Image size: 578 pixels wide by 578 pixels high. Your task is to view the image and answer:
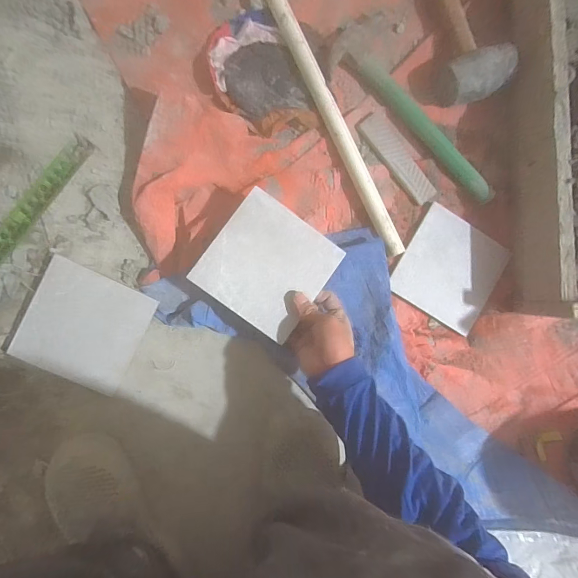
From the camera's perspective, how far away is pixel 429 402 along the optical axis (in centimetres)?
53.2

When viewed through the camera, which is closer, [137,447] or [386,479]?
[386,479]

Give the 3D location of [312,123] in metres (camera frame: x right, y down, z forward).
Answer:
(0.034, -0.234, 0.506)

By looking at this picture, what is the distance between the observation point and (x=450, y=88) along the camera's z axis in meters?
0.50

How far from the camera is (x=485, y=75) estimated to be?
1.576 ft

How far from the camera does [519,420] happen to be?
546mm

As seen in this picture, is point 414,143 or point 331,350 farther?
point 414,143

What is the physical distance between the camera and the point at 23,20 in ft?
1.56

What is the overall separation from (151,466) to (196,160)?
1.421 feet

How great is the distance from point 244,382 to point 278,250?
197mm

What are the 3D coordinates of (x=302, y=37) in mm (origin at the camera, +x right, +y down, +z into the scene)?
(18, -337, 480)

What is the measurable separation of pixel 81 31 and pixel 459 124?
1.797 feet

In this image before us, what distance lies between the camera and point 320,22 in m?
0.51

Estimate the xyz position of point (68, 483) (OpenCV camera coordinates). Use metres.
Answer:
(-0.283, 0.249, 0.459)

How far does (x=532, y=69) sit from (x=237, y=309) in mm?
513

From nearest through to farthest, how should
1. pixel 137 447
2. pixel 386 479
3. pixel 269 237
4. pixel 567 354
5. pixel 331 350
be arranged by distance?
pixel 386 479
pixel 331 350
pixel 269 237
pixel 137 447
pixel 567 354

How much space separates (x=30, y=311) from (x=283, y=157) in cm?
40.2

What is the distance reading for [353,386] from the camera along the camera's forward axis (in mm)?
400

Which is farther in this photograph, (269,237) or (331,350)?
(269,237)

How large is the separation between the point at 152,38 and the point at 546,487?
88.0 cm

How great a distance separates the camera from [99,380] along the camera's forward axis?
490 millimetres

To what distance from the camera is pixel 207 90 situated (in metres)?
0.50

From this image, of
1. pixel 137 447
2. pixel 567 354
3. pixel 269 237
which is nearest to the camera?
pixel 269 237
